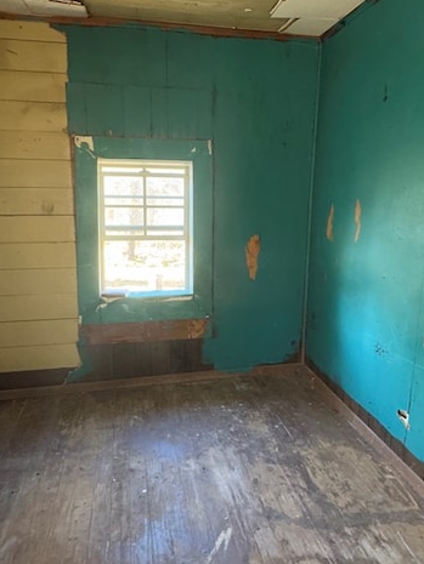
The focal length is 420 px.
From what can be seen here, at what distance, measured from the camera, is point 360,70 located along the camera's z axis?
269 cm

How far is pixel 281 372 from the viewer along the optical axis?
3.62 m

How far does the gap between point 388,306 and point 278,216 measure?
123cm

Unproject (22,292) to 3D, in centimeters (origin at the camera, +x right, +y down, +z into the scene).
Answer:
(-138, 7, 308)

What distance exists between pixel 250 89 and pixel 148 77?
2.52ft

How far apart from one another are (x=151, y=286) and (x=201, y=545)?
6.08 feet

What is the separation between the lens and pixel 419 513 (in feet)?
6.84

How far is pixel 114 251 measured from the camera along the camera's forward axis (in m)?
3.20

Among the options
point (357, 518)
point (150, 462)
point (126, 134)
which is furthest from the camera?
point (126, 134)

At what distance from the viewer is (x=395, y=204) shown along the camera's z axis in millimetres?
2397

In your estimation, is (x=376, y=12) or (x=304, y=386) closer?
(x=376, y=12)

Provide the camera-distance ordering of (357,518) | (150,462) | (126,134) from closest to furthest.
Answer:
(357,518) → (150,462) → (126,134)

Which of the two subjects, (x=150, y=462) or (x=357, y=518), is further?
(x=150, y=462)

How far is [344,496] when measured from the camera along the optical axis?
86.7 inches

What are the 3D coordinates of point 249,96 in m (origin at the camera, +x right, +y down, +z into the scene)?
(0.29, -1.41, 3.16)

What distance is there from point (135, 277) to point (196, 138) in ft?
3.74

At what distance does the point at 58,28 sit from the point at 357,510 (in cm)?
339

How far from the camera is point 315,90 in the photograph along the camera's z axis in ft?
10.7

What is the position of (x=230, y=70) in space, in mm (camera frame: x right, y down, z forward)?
(136, -1578, 3094)

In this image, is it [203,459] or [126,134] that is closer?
[203,459]

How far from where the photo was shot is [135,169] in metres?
3.11

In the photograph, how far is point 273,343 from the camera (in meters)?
3.60

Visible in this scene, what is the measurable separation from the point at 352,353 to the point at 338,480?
88 centimetres
